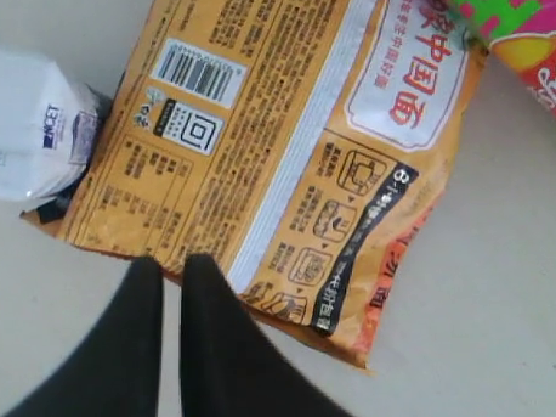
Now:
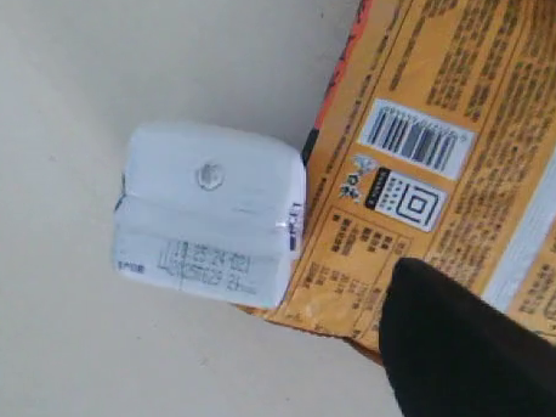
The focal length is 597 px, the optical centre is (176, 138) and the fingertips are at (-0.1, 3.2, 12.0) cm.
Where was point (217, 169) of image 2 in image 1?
out of view
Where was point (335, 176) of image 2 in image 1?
[131, 108]
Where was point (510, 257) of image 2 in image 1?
[279, 178]
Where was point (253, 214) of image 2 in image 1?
[8, 113]
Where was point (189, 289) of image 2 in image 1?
out of view
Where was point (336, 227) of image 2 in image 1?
[129, 153]
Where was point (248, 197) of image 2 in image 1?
[5, 98]
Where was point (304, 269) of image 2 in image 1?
[100, 192]
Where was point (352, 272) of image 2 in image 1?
[143, 194]
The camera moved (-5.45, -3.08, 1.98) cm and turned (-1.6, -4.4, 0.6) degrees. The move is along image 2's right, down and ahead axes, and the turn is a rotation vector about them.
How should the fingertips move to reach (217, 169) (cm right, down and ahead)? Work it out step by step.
Match in image 1: out of view, so can't triangulate
Estimated depth: about 15.6 cm
Right of the camera = (x - centre x) * depth / focal length = (217 - 176) * 15.6 / 597 = 1.1 cm
Down from the camera = (y - centre y) * depth / focal length = (169 - 138) * 15.6 / 597 = 0.8 cm
From the fingertips = (right, down, depth) - fingertips = (1.1, 0.8, 15.6) - (-0.1, 3.2, 12.0) = (1.2, -2.4, 3.6) cm
Between the fingers? no
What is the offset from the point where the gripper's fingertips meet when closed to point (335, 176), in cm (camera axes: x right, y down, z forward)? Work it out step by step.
Match in image 1: (131, 108)
Lens distortion: small
With the camera's turn undone = (131, 108) rotated by (1.6, 4.4, -0.6) degrees = (176, 92)
Shift in x = 176 - 335 = -159 px
Pixels from centre = 176 - 176 = 0 px
Depth = (focal length * move right - pixels from centre * move ahead) / shift = (597 * (-5.45) - 0 * 1.98) / (-159) = (-3253.65 - 0) / (-159) = -3253.65 / (-159) = 20.5 cm
Right of the camera = (x - centre x) * depth / focal length = (335 - 176) * 20.5 / 597 = 5.5 cm
Down from the camera = (y - centre y) * depth / focal length = (176 - 138) * 20.5 / 597 = 1.3 cm
From the fingertips = (right, down, depth) - fingertips = (5.5, 1.3, 20.5) - (-0.1, 3.2, 12.0) = (5.6, -1.9, 8.5) cm
Between the fingers? no
